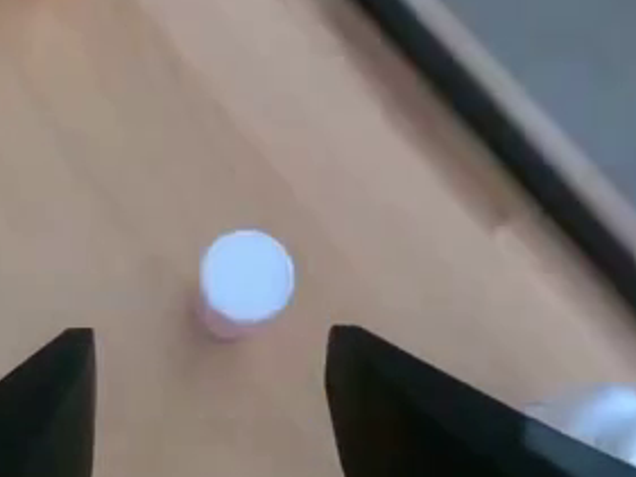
What is the distance between the camera and pixel 297,87? Answer in a sentence.
=> Judging by eye, pixel 297,87 is 298 mm from the camera.
does pixel 451,297 sit closer to the lens than the pink bottle at 243,281 does
(yes/no)
=> No
Which of pixel 598,35 and pixel 26,123 is at the greater distance from the camera? Answer in a sentence.
=> Checking pixel 598,35 against pixel 26,123, the farther from the camera turns out to be pixel 598,35.
How far are the pink bottle at 243,281 and pixel 41,279 from each other? Answer in a sentence.
=> The estimated distance from pixel 41,279 to the pink bottle at 243,281 is 91 mm.
